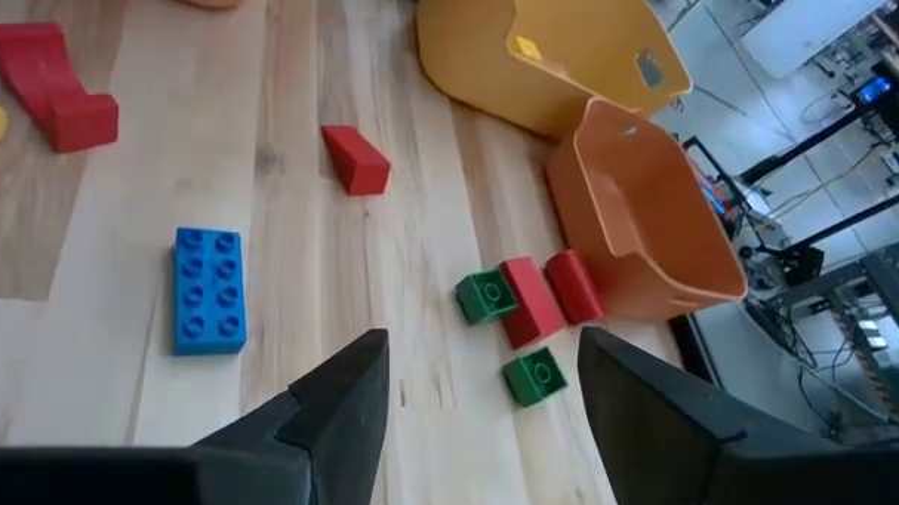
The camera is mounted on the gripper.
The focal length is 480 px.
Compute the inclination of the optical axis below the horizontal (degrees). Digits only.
44
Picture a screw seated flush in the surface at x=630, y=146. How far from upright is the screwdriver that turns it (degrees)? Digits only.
83
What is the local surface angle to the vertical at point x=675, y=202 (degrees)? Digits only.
8
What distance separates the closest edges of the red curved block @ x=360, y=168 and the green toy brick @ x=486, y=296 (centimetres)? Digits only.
9.0
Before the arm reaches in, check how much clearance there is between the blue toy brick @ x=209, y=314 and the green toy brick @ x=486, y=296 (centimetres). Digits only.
14.9
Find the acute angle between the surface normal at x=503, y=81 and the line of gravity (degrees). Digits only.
80
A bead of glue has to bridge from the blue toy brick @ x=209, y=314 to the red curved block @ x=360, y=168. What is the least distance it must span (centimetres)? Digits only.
10.1
